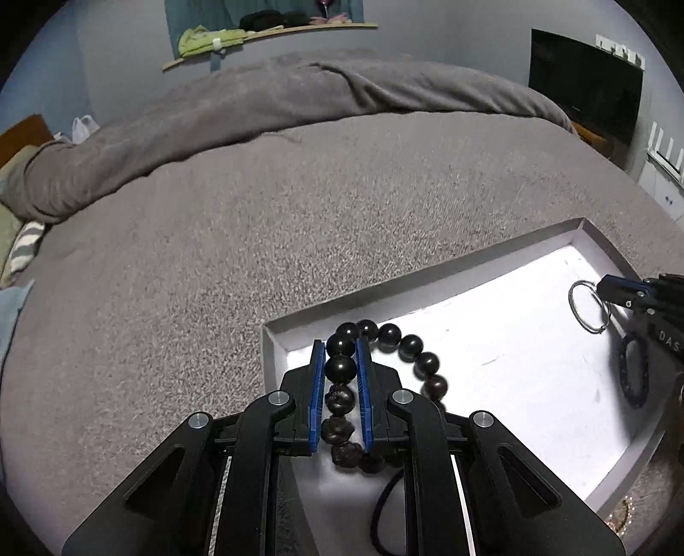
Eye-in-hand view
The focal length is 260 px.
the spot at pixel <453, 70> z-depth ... 454 millimetres.
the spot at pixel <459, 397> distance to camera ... 133 millimetres.
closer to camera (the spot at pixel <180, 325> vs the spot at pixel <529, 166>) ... The spot at pixel <180, 325>.
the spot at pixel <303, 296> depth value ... 192 millimetres.
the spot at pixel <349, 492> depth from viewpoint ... 106 millimetres.
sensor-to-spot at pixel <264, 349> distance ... 132 millimetres.
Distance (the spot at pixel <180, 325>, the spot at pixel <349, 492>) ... 174 millimetres.
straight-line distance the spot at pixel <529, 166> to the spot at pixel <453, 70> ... 382 millimetres.
